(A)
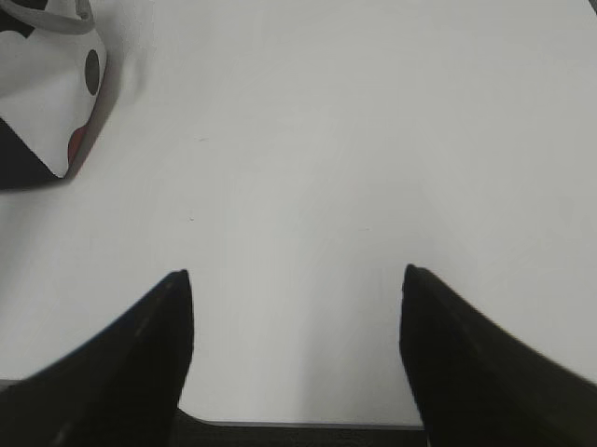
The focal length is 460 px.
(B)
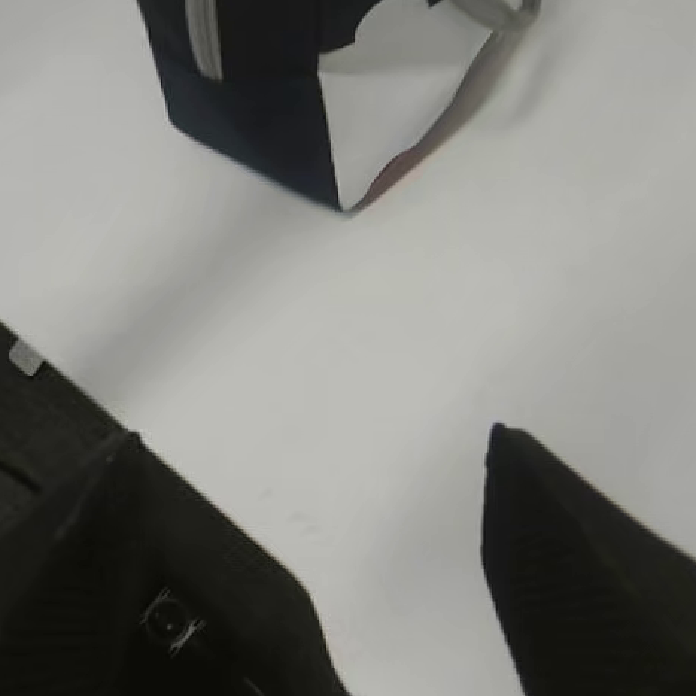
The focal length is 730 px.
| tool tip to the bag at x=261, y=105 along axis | 32.5 cm |
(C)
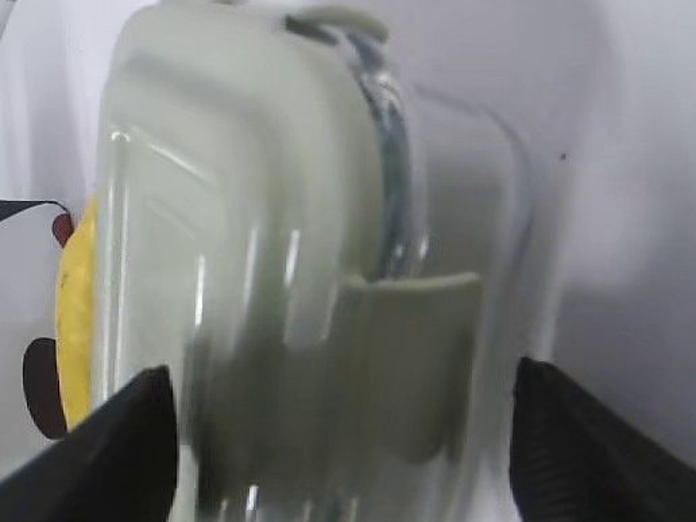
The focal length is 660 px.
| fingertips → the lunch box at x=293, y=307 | 2.8 cm |
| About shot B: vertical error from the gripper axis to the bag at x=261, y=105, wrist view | Up 1.9 cm |
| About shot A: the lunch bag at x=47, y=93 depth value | 42.7 cm |
